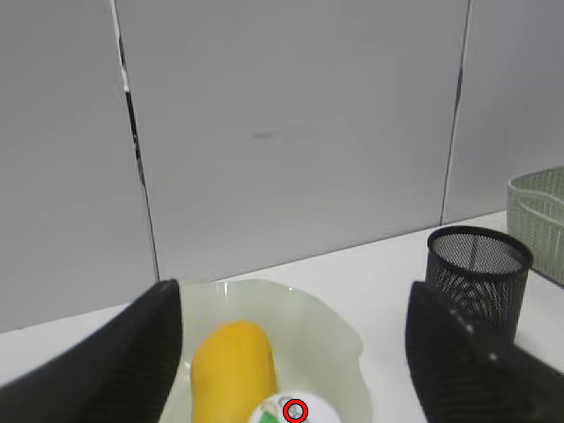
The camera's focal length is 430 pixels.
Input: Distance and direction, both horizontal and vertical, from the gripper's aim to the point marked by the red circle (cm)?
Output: right by 0.2 centimeters; down by 4.1 centimeters
